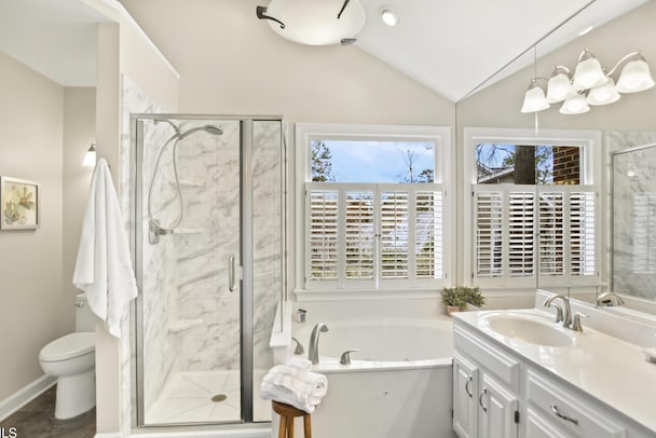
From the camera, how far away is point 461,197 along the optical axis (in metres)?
3.14

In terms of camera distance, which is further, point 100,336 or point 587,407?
point 100,336

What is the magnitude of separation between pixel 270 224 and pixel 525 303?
67.7 inches

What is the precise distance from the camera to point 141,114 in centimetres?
218

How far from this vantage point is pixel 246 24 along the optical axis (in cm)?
309

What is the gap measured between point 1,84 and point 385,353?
352 centimetres

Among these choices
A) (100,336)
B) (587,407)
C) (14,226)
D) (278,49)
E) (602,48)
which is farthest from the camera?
(278,49)

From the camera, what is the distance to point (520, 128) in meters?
2.37

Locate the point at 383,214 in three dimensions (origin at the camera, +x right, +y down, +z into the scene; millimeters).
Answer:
(488, -42, 3127)

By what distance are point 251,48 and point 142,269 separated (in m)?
2.05

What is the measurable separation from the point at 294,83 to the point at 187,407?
8.56ft

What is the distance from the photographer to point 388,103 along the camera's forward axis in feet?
10.5

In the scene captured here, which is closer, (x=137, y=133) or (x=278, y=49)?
(x=137, y=133)

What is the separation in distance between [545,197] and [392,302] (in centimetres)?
150

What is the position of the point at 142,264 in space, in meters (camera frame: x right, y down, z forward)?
(-1.17, 0.29, 2.25)

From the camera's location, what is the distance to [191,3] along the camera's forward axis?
3.05 metres

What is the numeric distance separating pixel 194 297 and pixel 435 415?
1758 millimetres

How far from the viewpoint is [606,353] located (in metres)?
1.48

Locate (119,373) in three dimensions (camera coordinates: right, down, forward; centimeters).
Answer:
(-120, 89, 203)

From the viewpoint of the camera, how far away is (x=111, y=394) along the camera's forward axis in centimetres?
202

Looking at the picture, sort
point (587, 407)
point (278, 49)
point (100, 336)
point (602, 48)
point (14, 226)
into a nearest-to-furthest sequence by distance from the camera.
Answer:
point (587, 407)
point (602, 48)
point (100, 336)
point (14, 226)
point (278, 49)

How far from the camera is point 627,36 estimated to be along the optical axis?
5.22 ft

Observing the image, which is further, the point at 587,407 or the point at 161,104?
the point at 161,104
